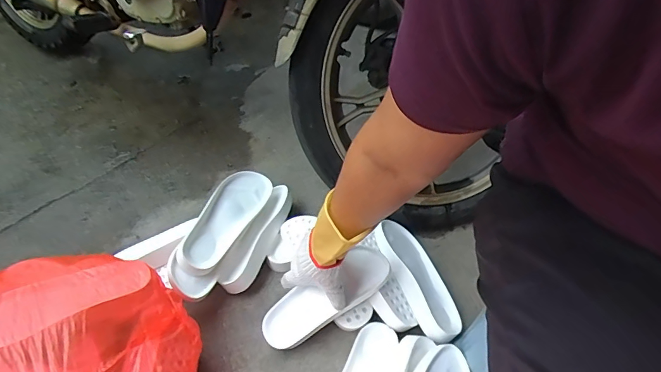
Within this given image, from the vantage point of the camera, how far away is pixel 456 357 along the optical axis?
2.152ft

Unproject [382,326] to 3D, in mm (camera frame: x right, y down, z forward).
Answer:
(90, 244, 707)

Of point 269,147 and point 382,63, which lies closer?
point 382,63

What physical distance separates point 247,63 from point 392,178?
1.064 meters

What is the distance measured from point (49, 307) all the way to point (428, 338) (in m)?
0.570

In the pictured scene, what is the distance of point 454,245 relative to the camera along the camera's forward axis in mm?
861

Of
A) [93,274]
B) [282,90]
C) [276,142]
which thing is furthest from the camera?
[282,90]

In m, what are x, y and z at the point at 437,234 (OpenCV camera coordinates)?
(0.228, 0.104, 0.869)

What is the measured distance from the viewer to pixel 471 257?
2.759ft

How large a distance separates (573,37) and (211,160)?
37.46 inches

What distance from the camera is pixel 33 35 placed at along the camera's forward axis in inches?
51.98

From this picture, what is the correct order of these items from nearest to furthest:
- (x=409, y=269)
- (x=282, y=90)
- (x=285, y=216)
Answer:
1. (x=409, y=269)
2. (x=285, y=216)
3. (x=282, y=90)

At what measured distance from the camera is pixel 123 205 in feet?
3.079

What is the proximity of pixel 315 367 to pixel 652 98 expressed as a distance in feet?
2.156

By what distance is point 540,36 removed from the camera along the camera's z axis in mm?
171

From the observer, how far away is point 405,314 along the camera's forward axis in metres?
0.711

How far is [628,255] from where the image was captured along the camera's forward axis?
0.821ft

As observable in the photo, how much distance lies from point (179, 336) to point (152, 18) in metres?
0.714

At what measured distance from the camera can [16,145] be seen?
3.526 feet

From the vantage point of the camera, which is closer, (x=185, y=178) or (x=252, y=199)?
(x=252, y=199)

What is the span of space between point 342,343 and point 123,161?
71.9cm

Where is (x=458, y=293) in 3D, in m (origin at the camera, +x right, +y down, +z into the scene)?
(0.253, 0.213, 0.801)
